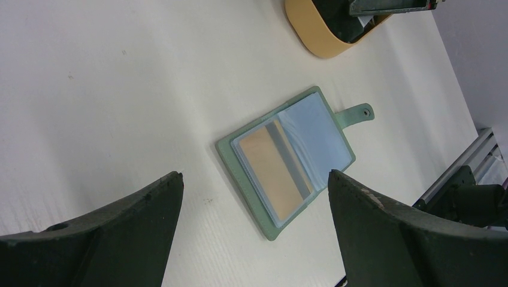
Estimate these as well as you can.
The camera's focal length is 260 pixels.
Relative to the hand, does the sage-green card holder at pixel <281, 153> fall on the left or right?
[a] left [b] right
b
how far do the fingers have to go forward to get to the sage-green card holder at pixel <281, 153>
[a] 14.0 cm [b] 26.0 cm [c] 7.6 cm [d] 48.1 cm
c
